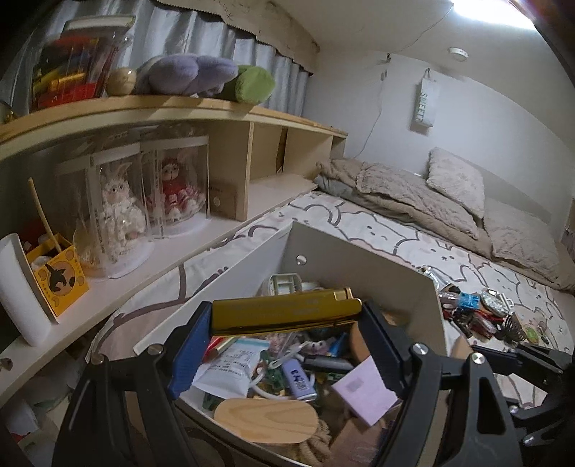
If I'm looking through this camera, how far away is the point at 198,334? In metres, please. Answer in JSON. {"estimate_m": 0.091}
What depth would a depth sensor at the camera report for the point at 407,168? In metres, please. Answer in JSON. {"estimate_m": 1.149}
the depth at the point at 183,274? In metres, please. Answer in JSON. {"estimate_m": 0.362}
Would you say the point at 452,348 or the point at 431,154 is farther from the camera? Answer in JSON. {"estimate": "point at 431,154"}
